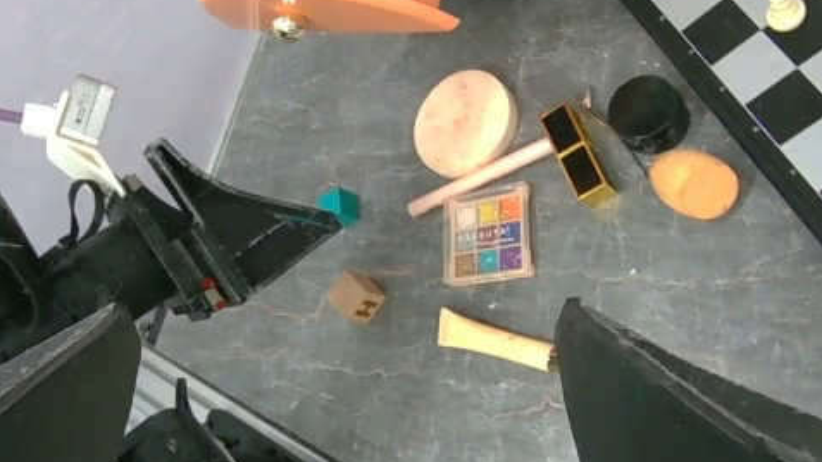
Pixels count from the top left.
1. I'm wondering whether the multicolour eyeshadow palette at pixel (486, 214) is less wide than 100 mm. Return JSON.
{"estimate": true}
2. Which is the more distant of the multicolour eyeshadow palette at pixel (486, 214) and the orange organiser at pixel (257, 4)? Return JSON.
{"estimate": "multicolour eyeshadow palette"}
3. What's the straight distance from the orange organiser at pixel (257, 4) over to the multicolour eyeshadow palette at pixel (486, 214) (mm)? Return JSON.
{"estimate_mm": 231}
